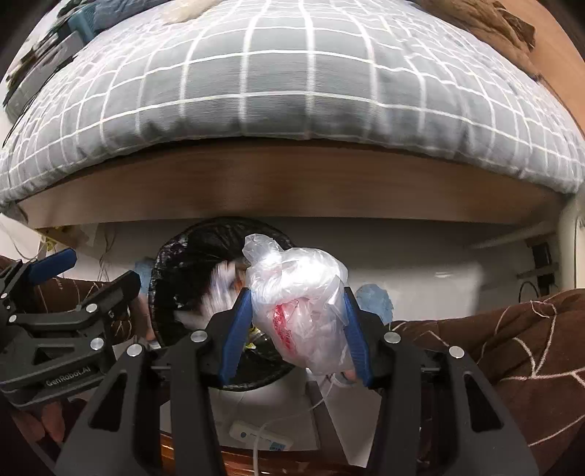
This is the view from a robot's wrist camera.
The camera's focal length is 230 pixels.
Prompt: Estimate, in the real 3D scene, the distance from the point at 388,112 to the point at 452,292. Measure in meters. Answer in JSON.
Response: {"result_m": 0.642}

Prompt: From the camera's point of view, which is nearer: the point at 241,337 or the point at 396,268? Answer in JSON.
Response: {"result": "point at 241,337"}

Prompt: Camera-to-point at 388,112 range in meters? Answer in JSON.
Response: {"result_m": 0.149}

